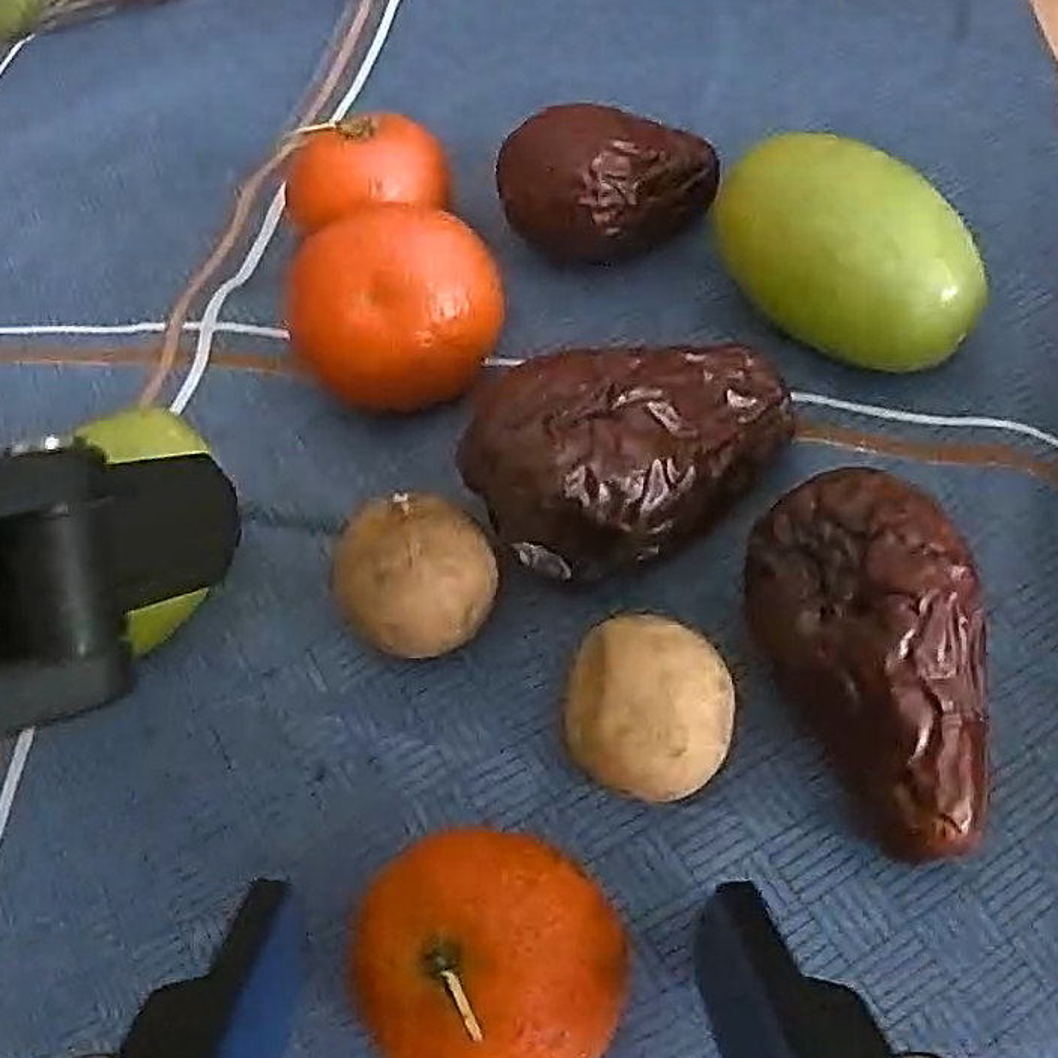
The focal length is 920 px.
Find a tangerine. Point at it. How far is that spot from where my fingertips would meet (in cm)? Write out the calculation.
Where the fingertips would meet: pixel (502, 919), depth: about 12.9 cm
Tangerine: pixel (486, 952), depth: about 10.5 cm
Forward = object depth - fingertip depth = 10.5 - 12.9 = -2.4 cm
Right of the fingertips: about -0.2 cm
Down from the fingertips: about -0.3 cm
Total distance = sqrt(forward^2 + right^2 + down^2) = sqrt((-2.4)^2 + (-0.2)^2 + (-0.3)^2) = 2.4 cm
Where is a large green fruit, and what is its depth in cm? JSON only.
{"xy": [837, 239], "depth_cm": 13.2}
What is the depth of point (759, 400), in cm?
13.9
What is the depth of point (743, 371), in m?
0.138
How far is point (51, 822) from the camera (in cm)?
15.2
